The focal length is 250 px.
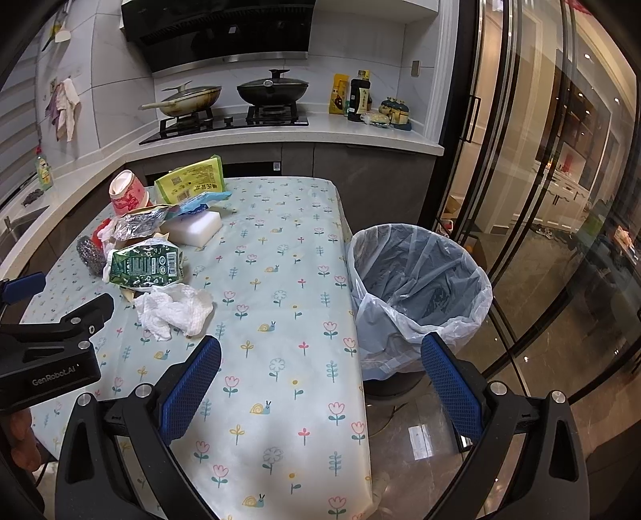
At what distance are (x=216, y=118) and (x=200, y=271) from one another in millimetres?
1140

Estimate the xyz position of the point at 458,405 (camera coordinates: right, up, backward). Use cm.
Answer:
(4.8, -4.8, -6.9)

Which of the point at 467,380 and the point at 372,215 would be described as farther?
the point at 372,215

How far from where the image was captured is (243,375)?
9.21 inches

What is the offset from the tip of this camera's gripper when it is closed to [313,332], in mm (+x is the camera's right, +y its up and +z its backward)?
(-11, -36, -149)

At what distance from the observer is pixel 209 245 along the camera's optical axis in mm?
384

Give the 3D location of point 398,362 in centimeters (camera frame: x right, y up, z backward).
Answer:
(10.4, -12.8, -31.3)

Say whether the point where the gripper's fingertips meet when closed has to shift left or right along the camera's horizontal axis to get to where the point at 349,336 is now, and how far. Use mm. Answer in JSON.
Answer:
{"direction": "right", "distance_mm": 30}

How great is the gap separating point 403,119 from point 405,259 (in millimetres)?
873

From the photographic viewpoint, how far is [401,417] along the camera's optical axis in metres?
0.851

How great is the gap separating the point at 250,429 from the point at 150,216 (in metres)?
0.332

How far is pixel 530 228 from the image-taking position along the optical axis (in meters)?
0.530

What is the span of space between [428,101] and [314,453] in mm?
1208

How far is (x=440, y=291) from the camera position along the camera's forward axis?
0.480m

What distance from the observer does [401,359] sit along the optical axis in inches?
12.03

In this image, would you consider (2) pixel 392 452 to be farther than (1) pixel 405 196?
No

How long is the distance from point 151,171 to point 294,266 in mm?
880

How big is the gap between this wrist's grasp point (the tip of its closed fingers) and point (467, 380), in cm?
7.7

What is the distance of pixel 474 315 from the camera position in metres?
0.302

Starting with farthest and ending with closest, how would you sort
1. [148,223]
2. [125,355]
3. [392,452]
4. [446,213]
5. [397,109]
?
[446,213] > [397,109] > [392,452] > [148,223] > [125,355]

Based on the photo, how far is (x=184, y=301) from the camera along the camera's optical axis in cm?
26.4

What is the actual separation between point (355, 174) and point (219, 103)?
92.3 cm

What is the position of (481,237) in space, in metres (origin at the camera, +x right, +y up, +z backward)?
(0.584, 0.115, -0.771)

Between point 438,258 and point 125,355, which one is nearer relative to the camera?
point 125,355

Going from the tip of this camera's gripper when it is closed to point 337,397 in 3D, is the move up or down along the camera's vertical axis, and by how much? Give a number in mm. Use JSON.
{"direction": "down", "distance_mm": 91}

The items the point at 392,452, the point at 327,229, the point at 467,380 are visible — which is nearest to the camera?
the point at 467,380

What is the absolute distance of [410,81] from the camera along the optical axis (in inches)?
37.66
